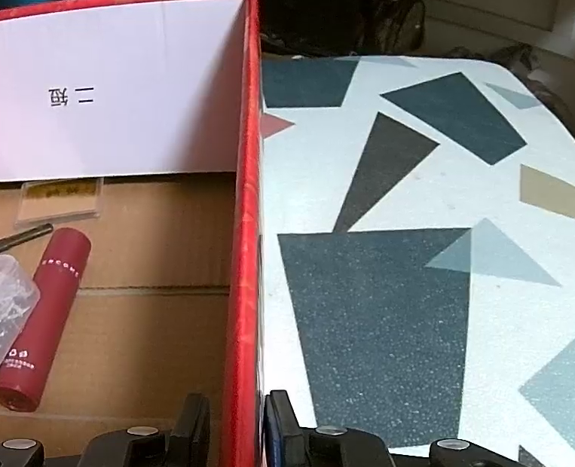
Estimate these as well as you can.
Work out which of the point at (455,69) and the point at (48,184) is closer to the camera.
the point at (48,184)
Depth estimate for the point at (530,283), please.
31.1 cm
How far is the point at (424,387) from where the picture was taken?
25.5 cm
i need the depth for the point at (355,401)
24.8 cm
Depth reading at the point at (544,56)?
102.8 cm
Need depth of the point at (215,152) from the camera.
34.6 cm
